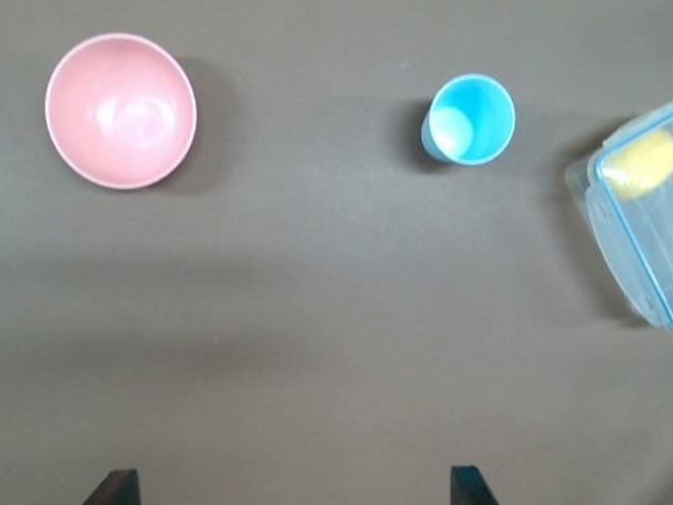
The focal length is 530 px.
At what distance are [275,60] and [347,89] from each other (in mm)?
77

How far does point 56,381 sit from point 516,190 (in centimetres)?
52.3

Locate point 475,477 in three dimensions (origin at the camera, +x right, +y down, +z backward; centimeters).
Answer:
(3.7, 5.9, -13.6)

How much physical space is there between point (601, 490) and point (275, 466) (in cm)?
37.1

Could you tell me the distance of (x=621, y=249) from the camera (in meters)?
0.504

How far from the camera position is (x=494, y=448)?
57.4 centimetres

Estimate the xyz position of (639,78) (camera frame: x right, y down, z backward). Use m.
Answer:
(0.315, -0.181, -0.559)

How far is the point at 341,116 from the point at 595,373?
1.285 feet

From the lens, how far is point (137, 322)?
54.3 centimetres

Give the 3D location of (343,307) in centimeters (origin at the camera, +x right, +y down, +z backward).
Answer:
(0.7, 5.9, -55.5)

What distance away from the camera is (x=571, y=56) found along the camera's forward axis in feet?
1.814

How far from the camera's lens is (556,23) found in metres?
0.550

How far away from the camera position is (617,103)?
0.559 meters

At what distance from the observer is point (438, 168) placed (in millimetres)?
553

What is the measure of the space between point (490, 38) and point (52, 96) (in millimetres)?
425

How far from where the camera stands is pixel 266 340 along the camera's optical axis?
1.811ft

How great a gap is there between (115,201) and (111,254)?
5.4 centimetres

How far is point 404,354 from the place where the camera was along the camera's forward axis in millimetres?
562
